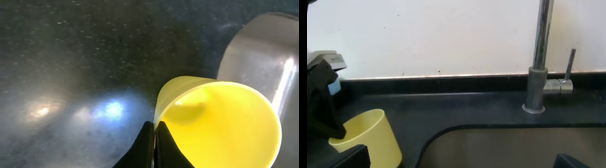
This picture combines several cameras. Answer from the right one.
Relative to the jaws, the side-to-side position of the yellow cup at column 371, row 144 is 11.6 centimetres left.
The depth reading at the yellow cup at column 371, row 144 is 24.0 centimetres.
